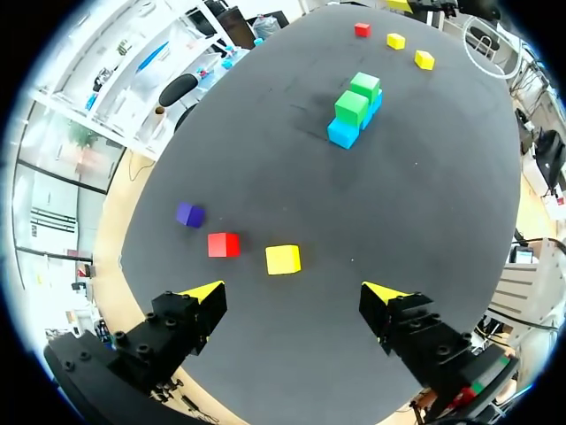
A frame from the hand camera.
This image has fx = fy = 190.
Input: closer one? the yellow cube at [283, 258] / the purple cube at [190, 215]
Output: The yellow cube is nearer.
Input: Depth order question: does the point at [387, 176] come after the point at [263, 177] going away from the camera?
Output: No.
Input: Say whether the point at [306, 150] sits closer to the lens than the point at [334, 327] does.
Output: No.
